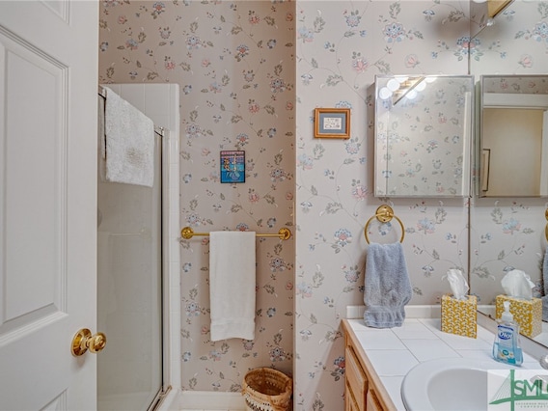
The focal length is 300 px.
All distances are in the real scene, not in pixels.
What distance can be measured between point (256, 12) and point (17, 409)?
1.94 m

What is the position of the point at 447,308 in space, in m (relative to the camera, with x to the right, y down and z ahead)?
(0.67, 0.40, 1.14)

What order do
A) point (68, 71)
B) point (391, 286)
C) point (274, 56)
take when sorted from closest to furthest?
point (68, 71), point (391, 286), point (274, 56)

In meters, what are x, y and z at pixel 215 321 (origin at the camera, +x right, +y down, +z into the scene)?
(-0.33, 0.65, 1.68)

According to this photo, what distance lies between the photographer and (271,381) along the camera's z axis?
169cm

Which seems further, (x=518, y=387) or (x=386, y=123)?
(x=386, y=123)

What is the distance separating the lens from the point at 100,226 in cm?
113

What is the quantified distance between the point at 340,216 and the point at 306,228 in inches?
6.0

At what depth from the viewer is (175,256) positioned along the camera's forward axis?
1.76m

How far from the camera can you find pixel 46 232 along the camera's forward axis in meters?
0.63

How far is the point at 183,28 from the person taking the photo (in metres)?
1.76

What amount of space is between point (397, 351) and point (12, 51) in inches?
49.6

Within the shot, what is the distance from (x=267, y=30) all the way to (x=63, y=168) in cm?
148

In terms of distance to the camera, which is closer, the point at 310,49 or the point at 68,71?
the point at 68,71

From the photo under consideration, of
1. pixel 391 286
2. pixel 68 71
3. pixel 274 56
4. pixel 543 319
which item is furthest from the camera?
pixel 274 56

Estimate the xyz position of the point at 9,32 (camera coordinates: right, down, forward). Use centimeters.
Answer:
(-48, -31, 54)

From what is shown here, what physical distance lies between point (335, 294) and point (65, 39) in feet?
3.99

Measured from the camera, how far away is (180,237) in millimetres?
1767

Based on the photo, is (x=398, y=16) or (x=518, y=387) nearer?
(x=518, y=387)

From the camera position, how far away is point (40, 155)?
24.0 inches

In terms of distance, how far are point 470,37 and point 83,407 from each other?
187 cm

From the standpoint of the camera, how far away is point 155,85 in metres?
1.75

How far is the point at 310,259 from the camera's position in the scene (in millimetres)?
1285
